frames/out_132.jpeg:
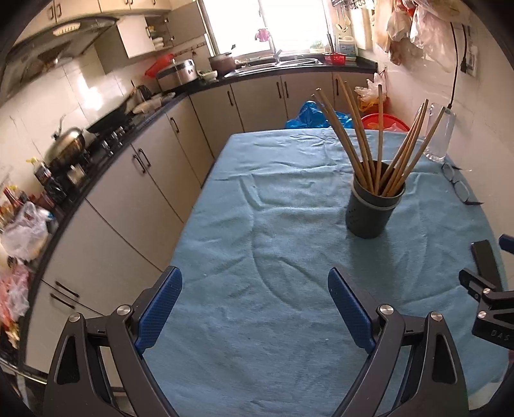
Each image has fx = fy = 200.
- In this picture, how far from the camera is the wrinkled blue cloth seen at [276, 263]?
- 0.293 m
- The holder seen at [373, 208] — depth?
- 0.231 m
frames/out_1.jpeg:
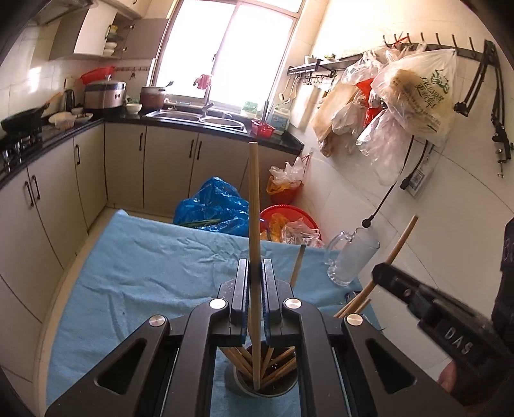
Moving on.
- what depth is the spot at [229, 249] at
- 0.474 m
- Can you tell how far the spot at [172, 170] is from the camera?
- 1.278 m
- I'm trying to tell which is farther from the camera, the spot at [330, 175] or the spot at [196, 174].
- the spot at [196, 174]
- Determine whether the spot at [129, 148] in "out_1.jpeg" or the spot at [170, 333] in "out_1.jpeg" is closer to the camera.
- the spot at [170, 333] in "out_1.jpeg"
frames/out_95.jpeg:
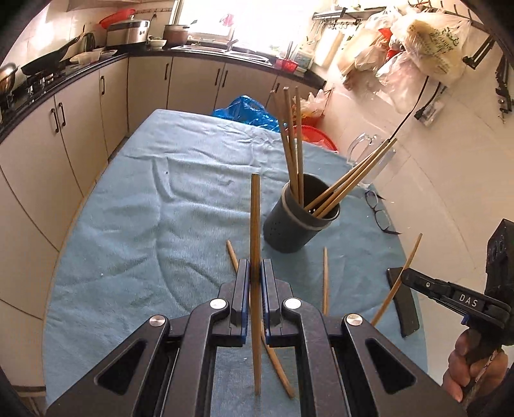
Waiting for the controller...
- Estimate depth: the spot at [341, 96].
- 0.954 m
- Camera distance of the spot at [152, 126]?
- 0.398 m
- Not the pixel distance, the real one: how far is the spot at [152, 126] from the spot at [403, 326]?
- 0.713 m
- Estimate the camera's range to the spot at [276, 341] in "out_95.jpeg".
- 0.064 m
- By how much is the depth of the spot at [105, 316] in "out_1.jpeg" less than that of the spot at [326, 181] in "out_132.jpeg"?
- 0.155 m
